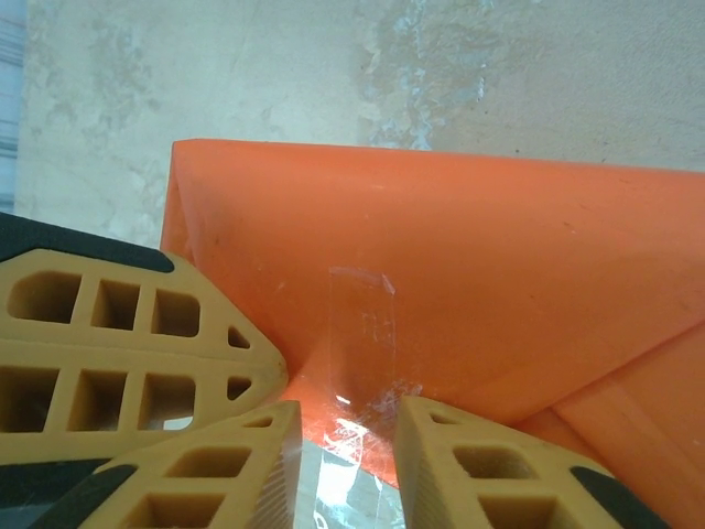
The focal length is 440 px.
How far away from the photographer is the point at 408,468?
0.281ft

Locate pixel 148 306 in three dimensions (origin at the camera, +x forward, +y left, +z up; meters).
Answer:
(0.090, 0.042, -0.009)

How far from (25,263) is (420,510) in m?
0.085

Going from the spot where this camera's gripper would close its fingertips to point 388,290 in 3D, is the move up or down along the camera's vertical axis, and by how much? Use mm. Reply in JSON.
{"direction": "up", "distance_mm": 28}

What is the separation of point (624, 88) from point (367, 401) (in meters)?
0.189

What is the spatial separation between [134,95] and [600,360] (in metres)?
0.439

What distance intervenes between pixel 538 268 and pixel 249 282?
6.9 centimetres

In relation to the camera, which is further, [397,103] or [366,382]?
[397,103]

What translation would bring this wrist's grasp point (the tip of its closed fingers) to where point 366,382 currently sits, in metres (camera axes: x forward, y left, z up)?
(0.001, -0.003, 0.007)

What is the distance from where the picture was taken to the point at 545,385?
7.3cm

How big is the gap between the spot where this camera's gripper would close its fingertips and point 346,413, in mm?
6

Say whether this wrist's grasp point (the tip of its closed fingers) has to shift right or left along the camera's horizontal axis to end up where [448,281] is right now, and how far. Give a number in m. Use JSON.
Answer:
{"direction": "right", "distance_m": 0.018}

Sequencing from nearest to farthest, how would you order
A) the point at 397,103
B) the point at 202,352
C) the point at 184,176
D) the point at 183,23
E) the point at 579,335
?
the point at 579,335, the point at 202,352, the point at 184,176, the point at 397,103, the point at 183,23

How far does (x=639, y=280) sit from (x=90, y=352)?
93mm

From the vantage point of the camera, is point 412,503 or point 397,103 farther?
point 397,103

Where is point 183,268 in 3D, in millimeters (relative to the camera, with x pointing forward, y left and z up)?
(100, 38, -1)

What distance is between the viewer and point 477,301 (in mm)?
79

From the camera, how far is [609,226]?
0.220ft

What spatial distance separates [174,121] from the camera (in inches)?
14.42

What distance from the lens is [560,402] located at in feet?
0.238

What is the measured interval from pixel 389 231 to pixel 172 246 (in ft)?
0.244

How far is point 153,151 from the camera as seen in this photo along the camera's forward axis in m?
0.385

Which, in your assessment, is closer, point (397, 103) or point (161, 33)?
point (397, 103)

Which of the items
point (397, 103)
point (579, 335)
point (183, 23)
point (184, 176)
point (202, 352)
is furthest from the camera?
point (183, 23)

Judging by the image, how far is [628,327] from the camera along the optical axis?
66 millimetres

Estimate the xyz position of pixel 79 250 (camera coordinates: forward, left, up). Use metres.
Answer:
(0.088, 0.055, 0.002)

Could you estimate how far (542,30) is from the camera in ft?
0.688
